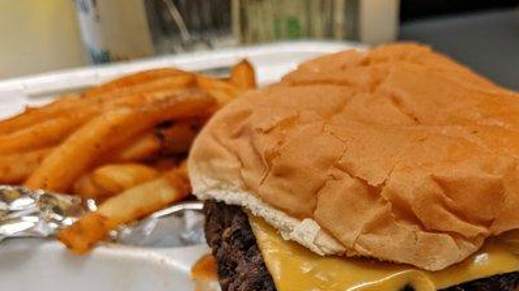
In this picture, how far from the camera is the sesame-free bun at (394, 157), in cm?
25.6 centimeters

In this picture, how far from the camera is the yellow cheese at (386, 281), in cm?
25.4 centimeters

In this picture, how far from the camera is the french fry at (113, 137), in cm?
31.5 centimeters

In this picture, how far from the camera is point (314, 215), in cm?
25.9 centimeters

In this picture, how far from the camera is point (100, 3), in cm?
40.2 centimeters

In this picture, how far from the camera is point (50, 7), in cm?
41.8 centimeters

